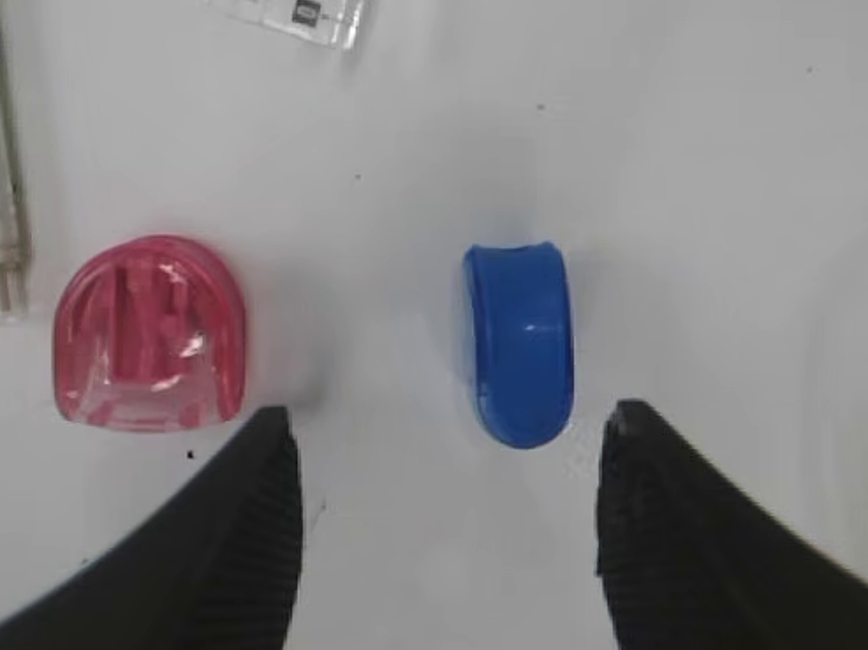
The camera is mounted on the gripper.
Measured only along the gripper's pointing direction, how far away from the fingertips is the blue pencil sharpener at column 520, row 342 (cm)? Approximately 4.1 centimetres.
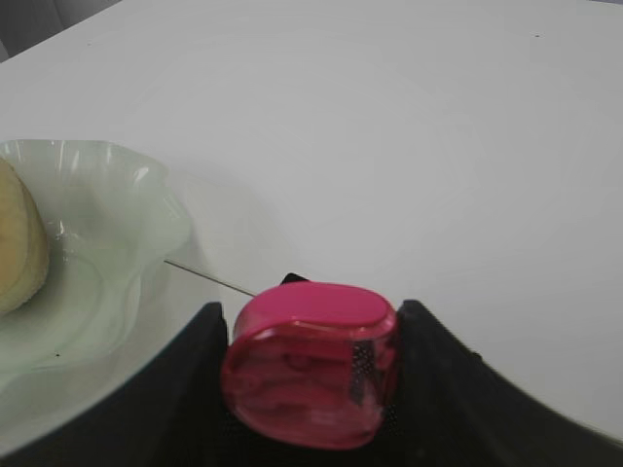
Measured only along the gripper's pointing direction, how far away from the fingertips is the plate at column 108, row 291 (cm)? Approximately 17.1 centimetres.
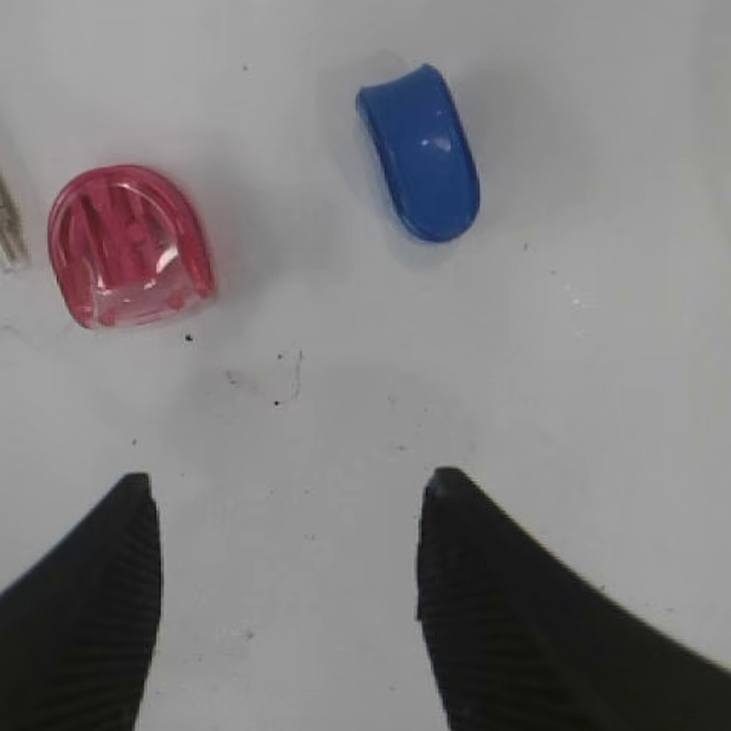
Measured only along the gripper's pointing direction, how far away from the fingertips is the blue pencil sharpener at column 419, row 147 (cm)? Approximately 6.4 centimetres.
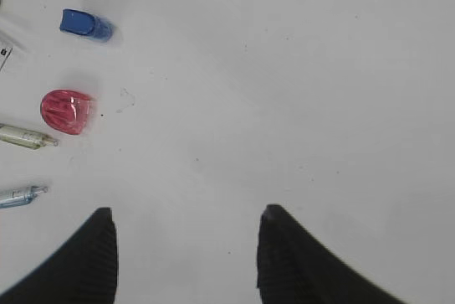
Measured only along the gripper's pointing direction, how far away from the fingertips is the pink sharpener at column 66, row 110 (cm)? Approximately 24.2 centimetres.
